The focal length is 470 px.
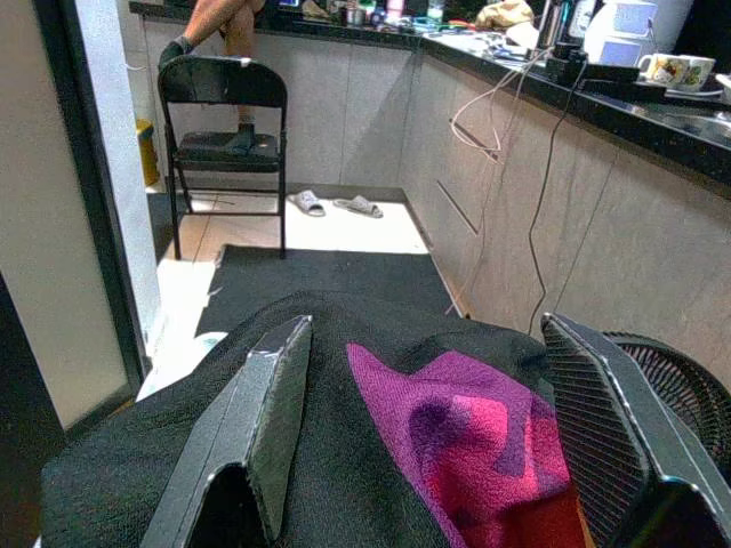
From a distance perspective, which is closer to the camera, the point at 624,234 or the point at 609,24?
the point at 624,234

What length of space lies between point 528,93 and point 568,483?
3.861 feet

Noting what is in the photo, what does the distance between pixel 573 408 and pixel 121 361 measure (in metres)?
1.105

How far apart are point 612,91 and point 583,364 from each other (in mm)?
1178

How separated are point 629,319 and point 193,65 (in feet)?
4.141

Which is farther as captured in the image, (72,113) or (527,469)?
(72,113)

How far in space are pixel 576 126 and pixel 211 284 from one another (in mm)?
1090

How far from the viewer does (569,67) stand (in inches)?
38.22

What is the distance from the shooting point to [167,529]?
0.062 metres

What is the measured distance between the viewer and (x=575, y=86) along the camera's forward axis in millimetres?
981

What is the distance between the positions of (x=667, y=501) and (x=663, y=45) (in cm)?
145.5

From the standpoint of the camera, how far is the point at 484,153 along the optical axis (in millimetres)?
1324

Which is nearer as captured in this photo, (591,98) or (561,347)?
(561,347)

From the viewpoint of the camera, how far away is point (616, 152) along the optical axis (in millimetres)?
858

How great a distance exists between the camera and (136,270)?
1.022 m

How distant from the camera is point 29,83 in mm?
720

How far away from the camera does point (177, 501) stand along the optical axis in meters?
0.064

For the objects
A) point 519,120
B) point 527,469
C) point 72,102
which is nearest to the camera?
point 527,469

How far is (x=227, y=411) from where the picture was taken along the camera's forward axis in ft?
0.253

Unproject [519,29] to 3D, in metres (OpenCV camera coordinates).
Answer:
(0.553, -0.899, 1.697)

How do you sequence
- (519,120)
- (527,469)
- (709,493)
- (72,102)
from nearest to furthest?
(709,493) < (527,469) < (72,102) < (519,120)

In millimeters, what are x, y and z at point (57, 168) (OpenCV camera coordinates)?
(-533, -182, 797)

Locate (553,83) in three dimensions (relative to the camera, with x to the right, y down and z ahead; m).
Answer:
(0.409, -0.421, 1.024)
